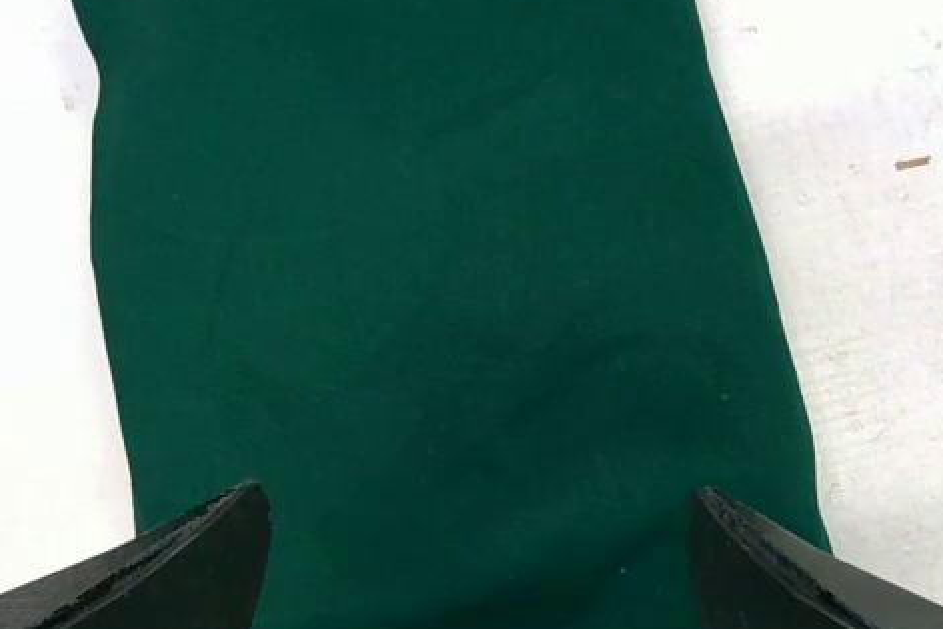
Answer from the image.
how far is the hand from the kit at (429, 283) at the finger tips
Report lengths in centimetres. Round it. Answer in JSON.
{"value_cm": 10}

